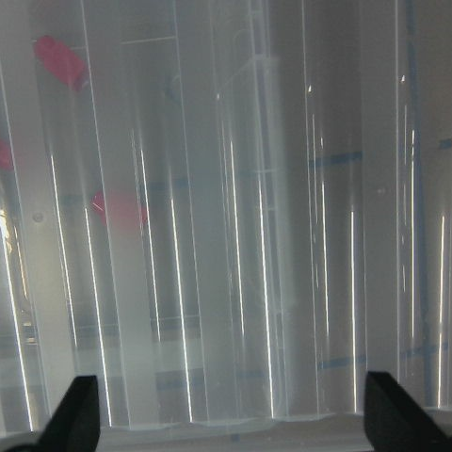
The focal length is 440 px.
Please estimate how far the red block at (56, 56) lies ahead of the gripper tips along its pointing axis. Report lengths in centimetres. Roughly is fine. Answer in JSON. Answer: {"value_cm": 32}
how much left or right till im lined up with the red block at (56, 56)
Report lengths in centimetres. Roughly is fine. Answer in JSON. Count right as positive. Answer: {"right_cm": -16}
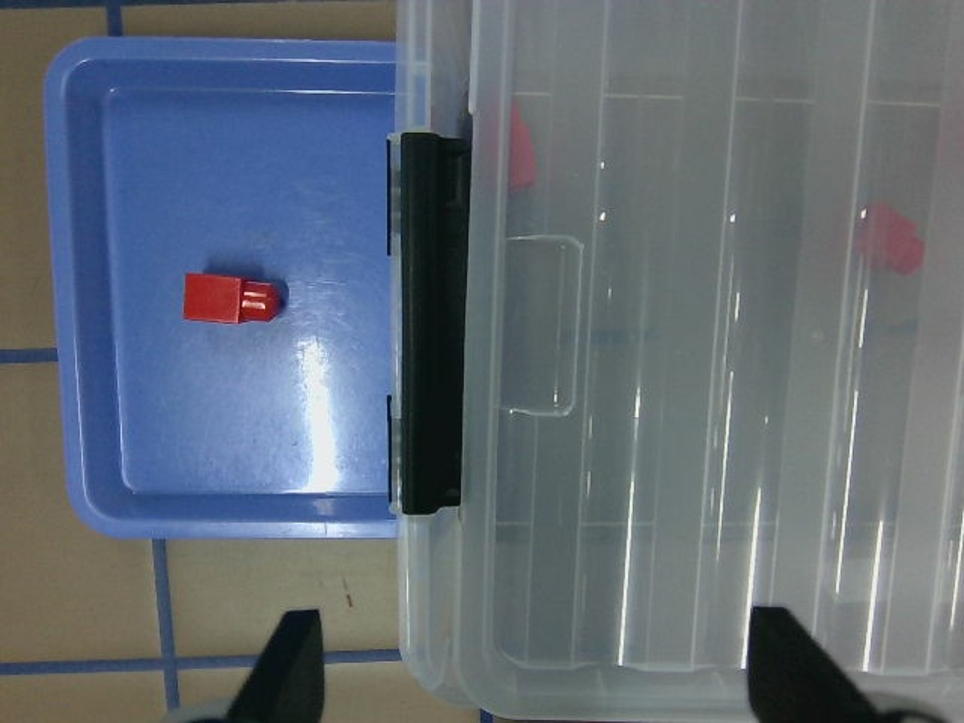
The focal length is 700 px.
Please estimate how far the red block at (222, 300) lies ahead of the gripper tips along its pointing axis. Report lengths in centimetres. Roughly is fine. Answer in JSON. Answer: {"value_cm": 31}
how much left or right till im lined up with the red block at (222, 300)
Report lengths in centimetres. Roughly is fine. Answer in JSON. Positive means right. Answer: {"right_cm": -19}
